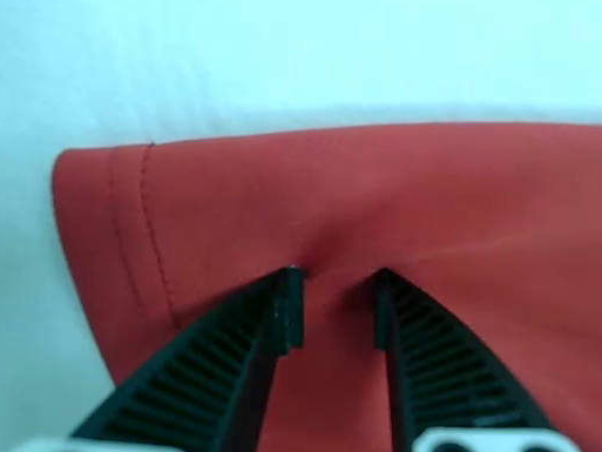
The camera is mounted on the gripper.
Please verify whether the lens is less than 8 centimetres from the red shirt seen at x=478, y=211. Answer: No.
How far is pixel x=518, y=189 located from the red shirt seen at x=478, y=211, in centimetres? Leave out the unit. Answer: 1.0
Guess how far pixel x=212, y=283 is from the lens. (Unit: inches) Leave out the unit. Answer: 5.1
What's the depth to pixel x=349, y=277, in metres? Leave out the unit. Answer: 0.131
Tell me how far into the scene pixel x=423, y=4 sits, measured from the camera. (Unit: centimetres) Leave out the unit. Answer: 12.2
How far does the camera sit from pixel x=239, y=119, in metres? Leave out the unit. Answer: 0.130
